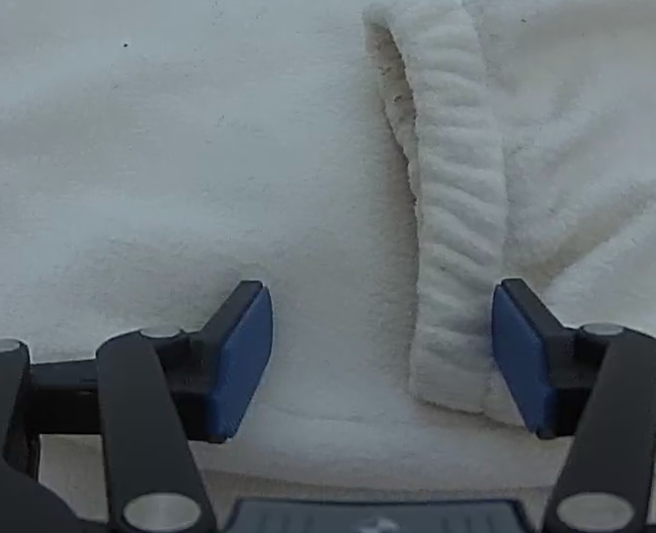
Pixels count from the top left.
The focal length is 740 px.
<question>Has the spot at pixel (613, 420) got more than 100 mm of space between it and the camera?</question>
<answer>No.</answer>
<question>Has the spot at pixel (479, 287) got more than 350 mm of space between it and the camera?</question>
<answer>No.</answer>
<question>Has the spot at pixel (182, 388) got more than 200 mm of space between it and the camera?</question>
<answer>No.</answer>
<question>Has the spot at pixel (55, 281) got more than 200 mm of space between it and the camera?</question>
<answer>No.</answer>
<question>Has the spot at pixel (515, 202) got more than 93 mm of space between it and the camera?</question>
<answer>Yes.</answer>
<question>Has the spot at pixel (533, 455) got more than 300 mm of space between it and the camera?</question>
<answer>No.</answer>
